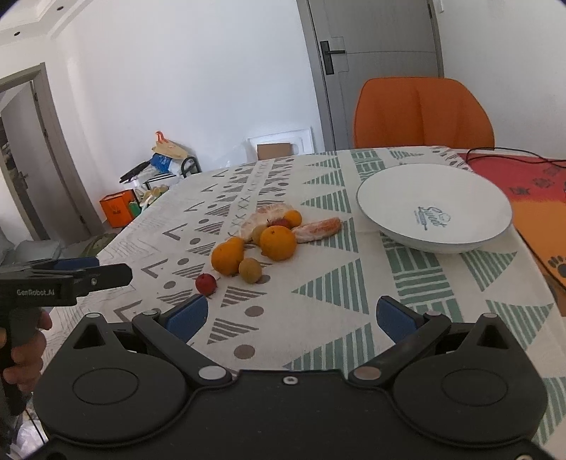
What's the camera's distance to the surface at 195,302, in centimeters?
Estimated at 11.6 cm.
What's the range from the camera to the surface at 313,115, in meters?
I'd estimate 1.658 m.
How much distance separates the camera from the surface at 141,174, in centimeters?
188.3 cm, roughly.
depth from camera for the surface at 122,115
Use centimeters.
Estimated at 178.5 cm.
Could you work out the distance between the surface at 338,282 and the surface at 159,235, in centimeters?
The distance is about 32.1 cm.
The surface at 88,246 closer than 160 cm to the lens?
No.
